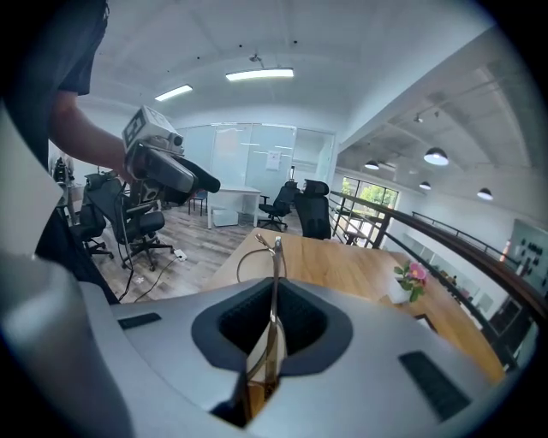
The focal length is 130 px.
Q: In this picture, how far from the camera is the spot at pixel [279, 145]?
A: Around 289 cm
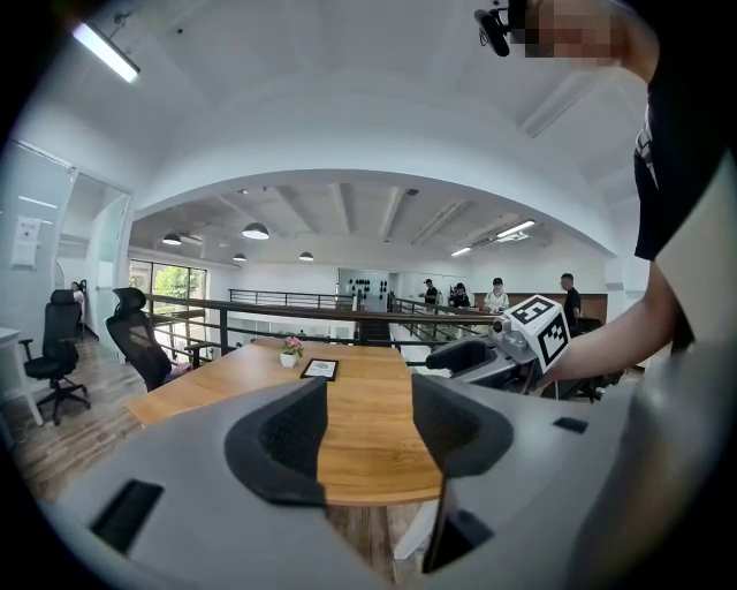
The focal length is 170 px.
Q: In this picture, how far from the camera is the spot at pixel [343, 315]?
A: Around 131 cm
